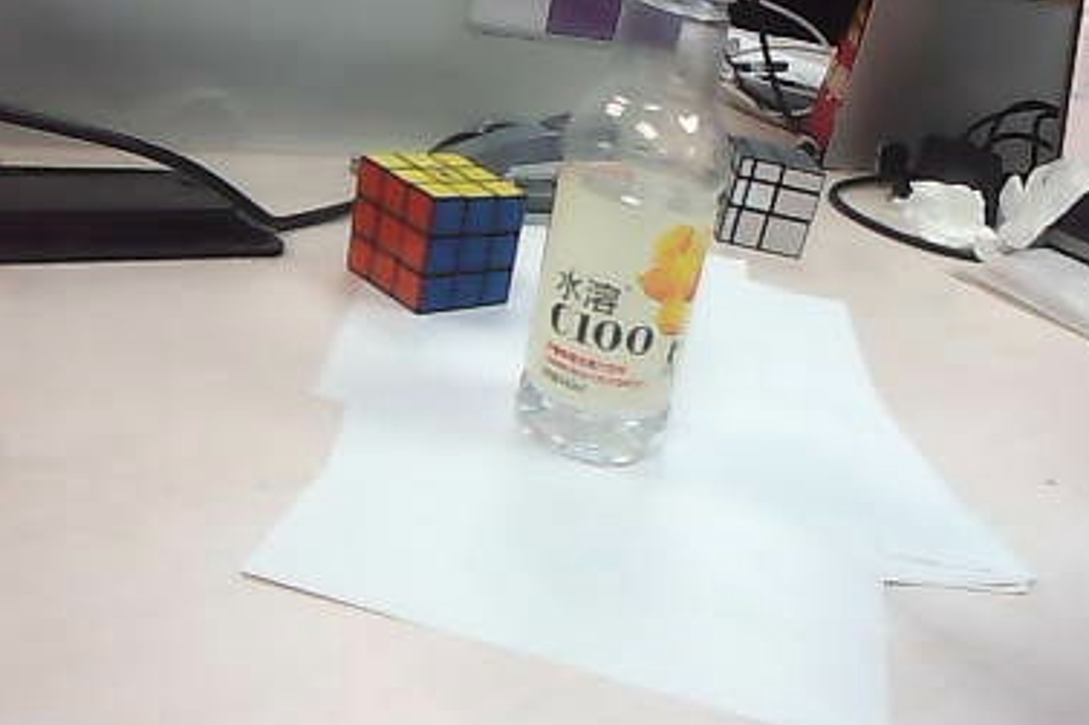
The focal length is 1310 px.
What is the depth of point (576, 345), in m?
0.504
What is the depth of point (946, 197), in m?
1.001
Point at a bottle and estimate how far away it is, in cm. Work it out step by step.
Location: (645, 166)
Opposite edges: (560, 177), (716, 206)
Apparent size = √((716 − 560)² + (206 − 177)²) = 159 px
True size ≈ 5.9 cm
Distance from the camera = focal length × true size / apparent size = 1310 × 5.9 / 159 = 48.6 cm
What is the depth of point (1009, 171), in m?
1.217
